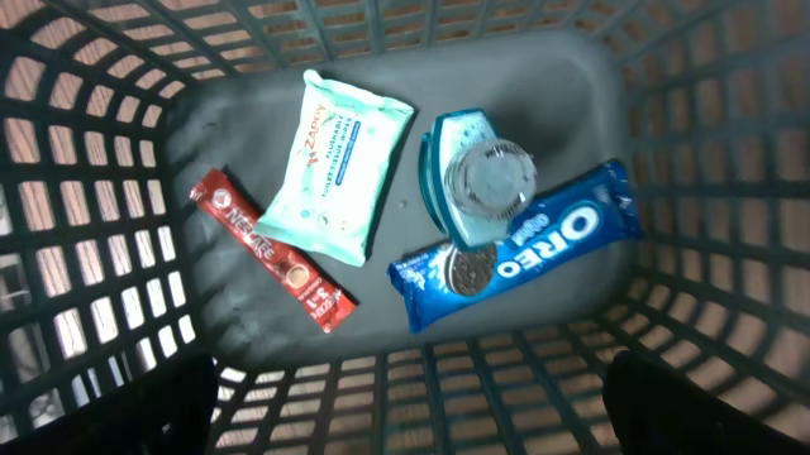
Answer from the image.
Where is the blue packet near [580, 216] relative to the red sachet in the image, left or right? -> right
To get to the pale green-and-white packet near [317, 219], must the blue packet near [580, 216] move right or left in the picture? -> left
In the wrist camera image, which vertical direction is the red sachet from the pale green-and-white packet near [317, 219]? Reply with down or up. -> down
